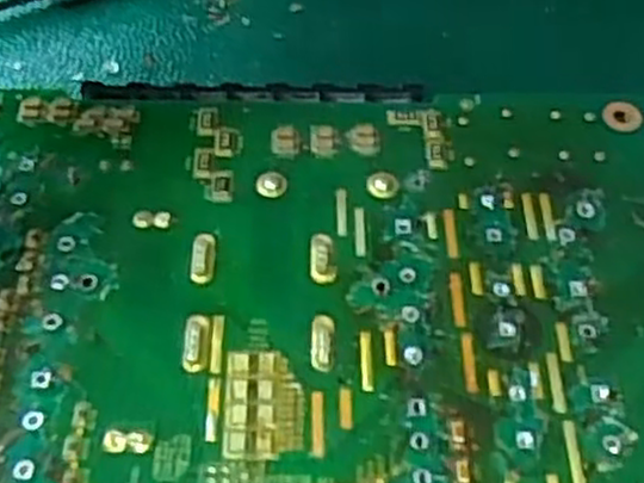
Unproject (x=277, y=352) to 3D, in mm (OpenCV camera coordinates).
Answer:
(-7, 17, 142)

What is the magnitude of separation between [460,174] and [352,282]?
31mm

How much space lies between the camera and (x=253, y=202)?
0.16 m

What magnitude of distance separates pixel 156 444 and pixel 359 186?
5.7cm

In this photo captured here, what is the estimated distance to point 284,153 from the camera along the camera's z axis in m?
0.16

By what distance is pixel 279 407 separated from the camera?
0.14 meters

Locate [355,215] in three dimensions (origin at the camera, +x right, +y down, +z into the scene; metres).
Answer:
(0.006, -0.005, 0.157)

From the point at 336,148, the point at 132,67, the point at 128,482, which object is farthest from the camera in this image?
the point at 132,67

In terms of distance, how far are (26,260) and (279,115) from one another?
5.3 centimetres

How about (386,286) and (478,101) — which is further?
(478,101)

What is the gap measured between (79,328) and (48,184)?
3.0 centimetres

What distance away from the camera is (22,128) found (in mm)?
166

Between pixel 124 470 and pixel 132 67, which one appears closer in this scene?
pixel 124 470

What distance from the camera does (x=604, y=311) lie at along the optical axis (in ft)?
0.48

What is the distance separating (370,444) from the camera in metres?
0.13

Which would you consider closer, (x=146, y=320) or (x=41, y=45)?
(x=146, y=320)

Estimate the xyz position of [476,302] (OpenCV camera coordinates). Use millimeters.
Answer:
(26, 10, 148)

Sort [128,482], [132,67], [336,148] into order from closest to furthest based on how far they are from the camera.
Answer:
1. [128,482]
2. [336,148]
3. [132,67]

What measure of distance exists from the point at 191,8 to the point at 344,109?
76 millimetres

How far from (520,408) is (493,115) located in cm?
6.0

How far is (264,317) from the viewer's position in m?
0.14

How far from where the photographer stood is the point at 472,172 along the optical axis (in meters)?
0.16

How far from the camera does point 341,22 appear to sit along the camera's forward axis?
8.88 inches
